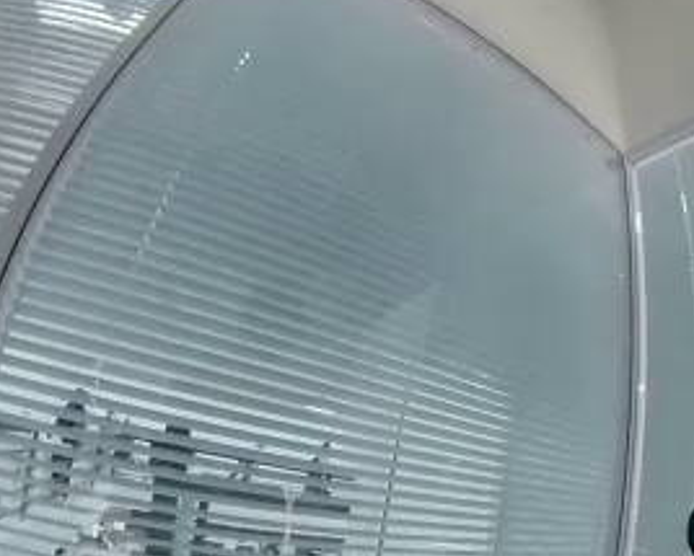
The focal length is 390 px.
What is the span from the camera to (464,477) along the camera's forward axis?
54.0 centimetres

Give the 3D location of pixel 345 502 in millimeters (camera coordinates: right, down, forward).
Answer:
(-11, 296, 465)

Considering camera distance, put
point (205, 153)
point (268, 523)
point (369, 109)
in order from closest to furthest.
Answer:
point (268, 523)
point (205, 153)
point (369, 109)

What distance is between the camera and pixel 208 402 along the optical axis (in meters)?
0.461

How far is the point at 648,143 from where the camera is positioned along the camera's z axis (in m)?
1.062

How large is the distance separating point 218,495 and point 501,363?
502mm

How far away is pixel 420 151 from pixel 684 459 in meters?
0.860

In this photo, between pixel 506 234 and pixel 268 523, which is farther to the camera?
pixel 506 234

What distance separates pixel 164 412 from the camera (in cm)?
43.9

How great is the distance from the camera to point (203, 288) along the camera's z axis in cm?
51.2

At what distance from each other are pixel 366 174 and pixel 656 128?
1057 millimetres

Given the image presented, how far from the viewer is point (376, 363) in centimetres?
56.0

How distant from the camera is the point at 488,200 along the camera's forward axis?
769mm

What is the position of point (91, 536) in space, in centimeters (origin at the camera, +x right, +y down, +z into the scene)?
(-30.9, 26.4, 35.4)

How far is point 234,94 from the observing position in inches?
25.02

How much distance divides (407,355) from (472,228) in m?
0.291

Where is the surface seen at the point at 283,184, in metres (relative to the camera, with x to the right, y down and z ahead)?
(-0.093, -0.138, 0.609)

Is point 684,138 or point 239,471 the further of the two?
point 684,138

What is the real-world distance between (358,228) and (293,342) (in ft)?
0.686

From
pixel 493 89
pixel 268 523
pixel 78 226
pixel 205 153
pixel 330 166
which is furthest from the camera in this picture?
pixel 493 89

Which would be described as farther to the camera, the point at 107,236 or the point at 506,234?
the point at 506,234

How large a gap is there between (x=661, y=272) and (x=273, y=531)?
1094 mm

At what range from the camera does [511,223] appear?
0.776 metres
